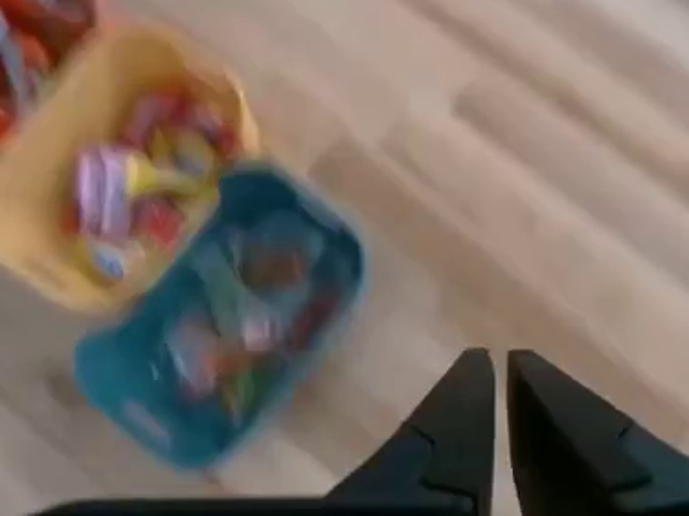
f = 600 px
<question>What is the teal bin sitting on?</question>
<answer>the wood-look surface</answer>
<question>Give me the depth of the candy at (136,188). Report lengths in cm.</question>
<answer>39.3</answer>
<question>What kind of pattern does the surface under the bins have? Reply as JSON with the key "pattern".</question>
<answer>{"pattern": "wood grain planks"}</answer>
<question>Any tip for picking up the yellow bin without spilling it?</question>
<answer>Grip the rim, keep it level</answer>
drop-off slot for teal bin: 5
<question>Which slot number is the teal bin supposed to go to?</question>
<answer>The teal bin should go to slot 5.</answer>
